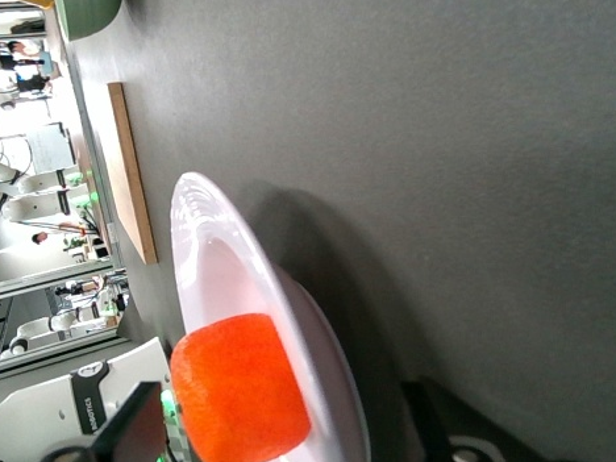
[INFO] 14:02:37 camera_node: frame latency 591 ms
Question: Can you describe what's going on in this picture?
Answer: The view is turned on its side and shows a table with a rounded fruit-like object resting in a shallow dish, next to a wooden board. Robot arms and a few people can be seen in the background, so it looks like a robotics workspace.

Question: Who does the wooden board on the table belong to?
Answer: The photo can't show who owns the wooden board.

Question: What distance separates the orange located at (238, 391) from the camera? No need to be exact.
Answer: about 20 cm

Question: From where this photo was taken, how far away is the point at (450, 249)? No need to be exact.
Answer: about 13 cm

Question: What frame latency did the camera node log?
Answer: 591 ms

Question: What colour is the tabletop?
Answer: Dark grey.

